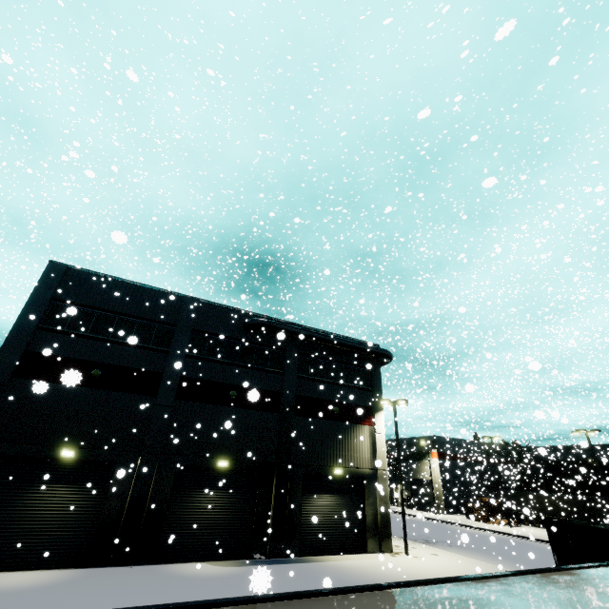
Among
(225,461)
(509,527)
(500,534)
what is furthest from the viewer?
(509,527)

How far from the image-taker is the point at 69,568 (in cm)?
1418

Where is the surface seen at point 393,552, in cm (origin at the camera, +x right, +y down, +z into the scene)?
(604, 1683, 2067)

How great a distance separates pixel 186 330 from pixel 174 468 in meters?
8.24

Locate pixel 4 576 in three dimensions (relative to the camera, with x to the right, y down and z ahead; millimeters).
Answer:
(-12386, 11208, 12562)

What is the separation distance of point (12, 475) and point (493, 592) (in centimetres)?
2063

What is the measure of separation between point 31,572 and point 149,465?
18.2 ft

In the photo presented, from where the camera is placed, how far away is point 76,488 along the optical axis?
1539cm

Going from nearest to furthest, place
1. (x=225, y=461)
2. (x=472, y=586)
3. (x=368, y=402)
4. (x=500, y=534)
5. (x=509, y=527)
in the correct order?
(x=472, y=586) < (x=225, y=461) < (x=368, y=402) < (x=500, y=534) < (x=509, y=527)

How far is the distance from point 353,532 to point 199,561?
9.98 meters

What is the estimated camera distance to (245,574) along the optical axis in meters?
14.6

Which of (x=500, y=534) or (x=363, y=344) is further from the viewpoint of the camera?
(x=500, y=534)

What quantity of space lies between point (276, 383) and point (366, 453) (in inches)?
343

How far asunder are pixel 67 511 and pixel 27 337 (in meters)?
9.20

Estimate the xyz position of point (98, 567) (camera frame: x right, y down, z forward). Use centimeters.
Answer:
(-964, 1231, 1424)

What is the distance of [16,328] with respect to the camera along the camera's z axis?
16.5 m

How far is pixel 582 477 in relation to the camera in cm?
4100

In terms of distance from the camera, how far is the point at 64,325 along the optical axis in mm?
17828

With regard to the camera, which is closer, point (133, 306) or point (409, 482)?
point (133, 306)

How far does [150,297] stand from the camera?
67.6 ft

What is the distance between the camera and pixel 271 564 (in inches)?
642

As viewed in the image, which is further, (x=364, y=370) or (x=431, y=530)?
(x=431, y=530)

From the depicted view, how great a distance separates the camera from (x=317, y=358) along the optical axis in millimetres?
24438
